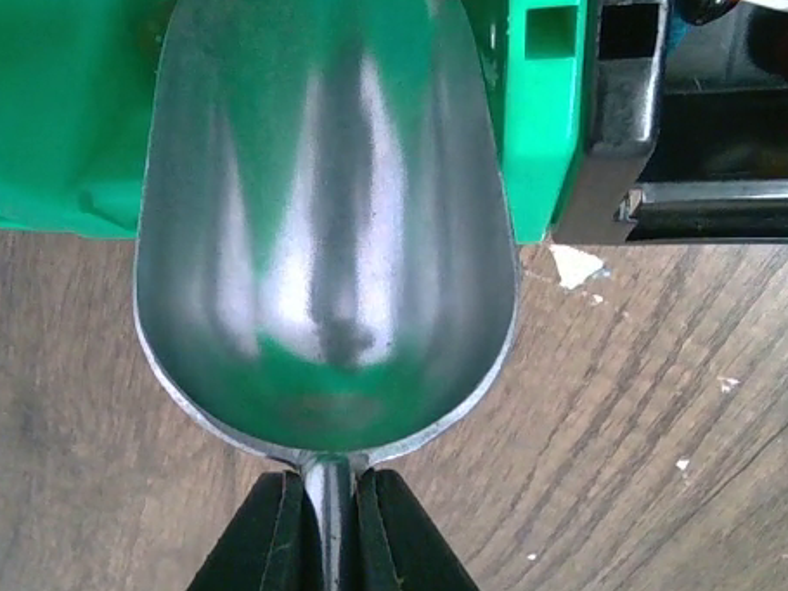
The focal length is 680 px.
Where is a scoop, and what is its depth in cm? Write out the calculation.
Pixel: (326, 262)
Opposite edges: (135, 311), (515, 311)
Size in the image = 515 − 135 = 380 px
True size ≈ 5.3 cm
Depth = focal length × true size ÷ size in the image = 680 × 5.3 ÷ 380 = 9.5 cm
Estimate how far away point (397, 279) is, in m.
0.095
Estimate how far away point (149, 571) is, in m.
0.316
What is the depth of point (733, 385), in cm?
19.8
